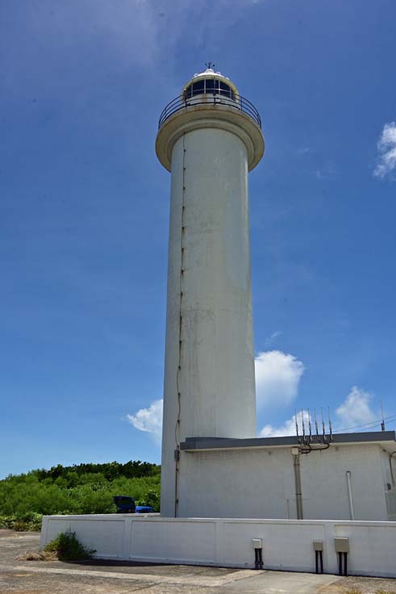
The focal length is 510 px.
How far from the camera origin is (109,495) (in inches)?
1401

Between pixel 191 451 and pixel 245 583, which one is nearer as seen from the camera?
pixel 245 583

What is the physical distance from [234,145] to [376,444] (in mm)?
14318

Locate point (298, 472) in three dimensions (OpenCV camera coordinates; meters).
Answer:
(3.14, 5.45, 15.55)

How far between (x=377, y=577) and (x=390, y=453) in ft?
21.8

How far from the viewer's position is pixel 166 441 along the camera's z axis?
19.0 meters

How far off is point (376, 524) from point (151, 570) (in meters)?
5.74

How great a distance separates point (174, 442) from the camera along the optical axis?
18570 mm

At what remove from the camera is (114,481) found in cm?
4677

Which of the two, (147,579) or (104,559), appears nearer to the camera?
(147,579)

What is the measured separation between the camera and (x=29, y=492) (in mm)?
37395

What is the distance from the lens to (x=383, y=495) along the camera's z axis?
1433cm

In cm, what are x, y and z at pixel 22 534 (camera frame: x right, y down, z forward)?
(-955, 1290, 2716)

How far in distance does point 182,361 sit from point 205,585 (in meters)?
9.79

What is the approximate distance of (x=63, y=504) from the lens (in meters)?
35.1

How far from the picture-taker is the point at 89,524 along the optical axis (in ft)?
53.5

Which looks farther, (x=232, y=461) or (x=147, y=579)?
(x=232, y=461)

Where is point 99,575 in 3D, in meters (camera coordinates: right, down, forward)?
(-2.36, 6.69, 11.95)

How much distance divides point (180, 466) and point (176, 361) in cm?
403

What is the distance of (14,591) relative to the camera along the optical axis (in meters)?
9.99

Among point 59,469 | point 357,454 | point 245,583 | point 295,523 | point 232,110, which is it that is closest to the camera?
point 245,583

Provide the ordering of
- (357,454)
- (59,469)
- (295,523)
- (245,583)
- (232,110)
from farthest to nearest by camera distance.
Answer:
(59,469) > (232,110) > (357,454) > (295,523) > (245,583)

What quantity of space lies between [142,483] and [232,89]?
109 ft
